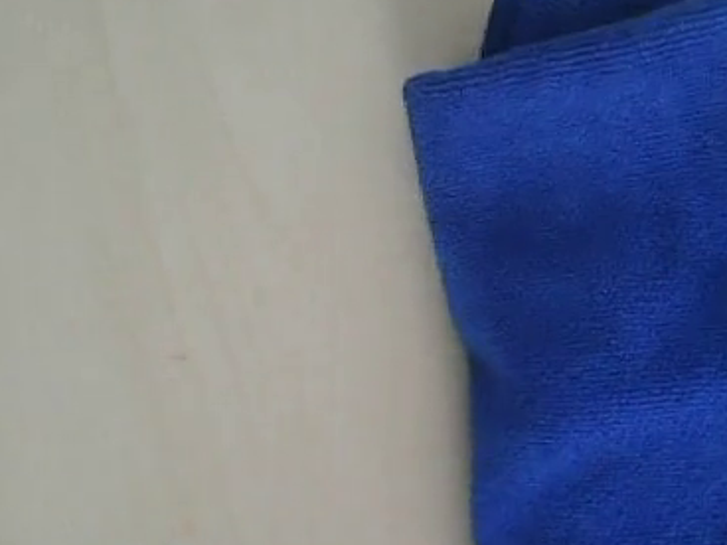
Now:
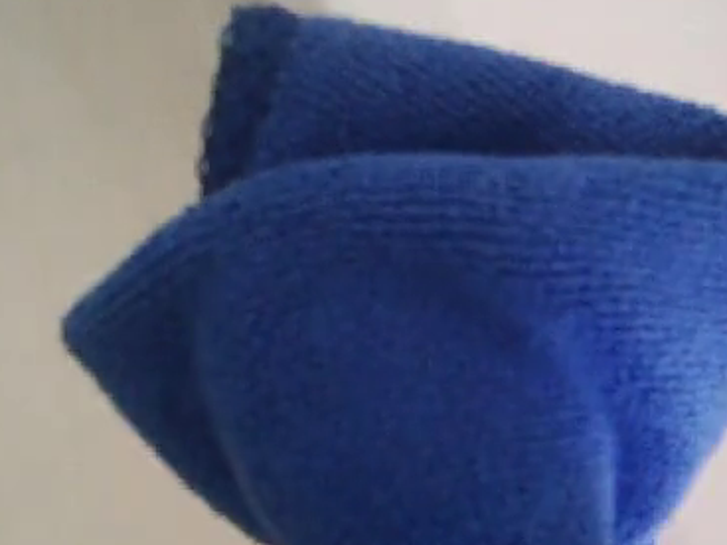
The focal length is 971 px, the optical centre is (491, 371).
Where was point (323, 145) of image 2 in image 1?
moved
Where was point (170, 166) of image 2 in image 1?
out of view
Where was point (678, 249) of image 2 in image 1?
moved
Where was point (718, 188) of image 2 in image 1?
moved
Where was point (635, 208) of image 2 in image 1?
moved
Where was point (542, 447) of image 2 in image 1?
moved
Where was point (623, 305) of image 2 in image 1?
moved
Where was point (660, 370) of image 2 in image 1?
moved
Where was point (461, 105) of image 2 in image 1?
moved
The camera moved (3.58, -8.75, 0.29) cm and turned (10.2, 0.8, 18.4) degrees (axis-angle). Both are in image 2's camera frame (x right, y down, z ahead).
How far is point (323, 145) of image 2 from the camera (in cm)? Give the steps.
Match in image 1: it moved, so can't triangulate
Depth by eye ≈ 9.6 cm
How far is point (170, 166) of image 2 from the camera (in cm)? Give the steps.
Match in image 1: out of view, so can't triangulate
Depth by eye ≈ 24.4 cm
